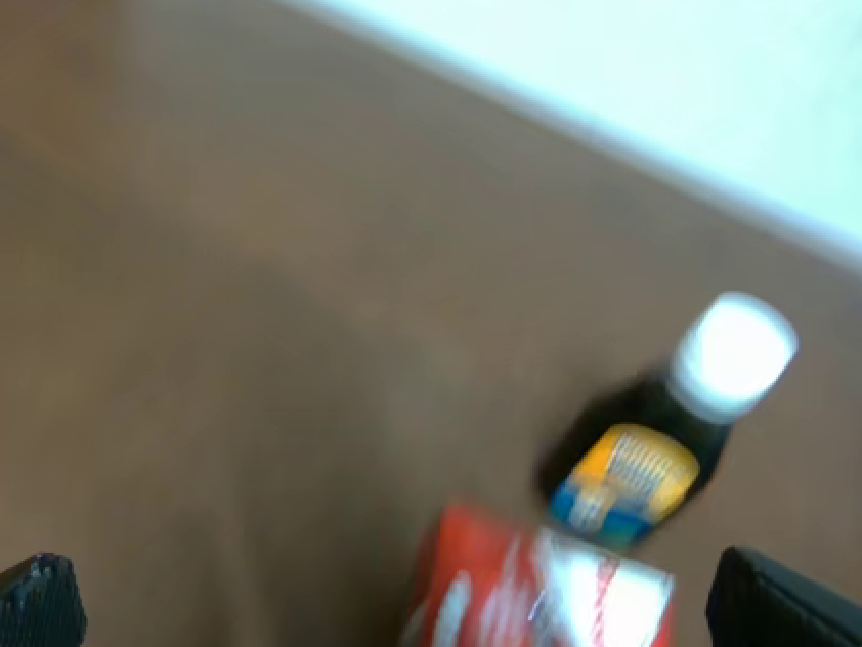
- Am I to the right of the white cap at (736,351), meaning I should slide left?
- no
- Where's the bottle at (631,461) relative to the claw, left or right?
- right
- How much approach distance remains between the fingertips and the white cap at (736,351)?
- 118mm
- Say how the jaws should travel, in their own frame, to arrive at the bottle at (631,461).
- right: 93mm / down: 71mm / forward: 131mm
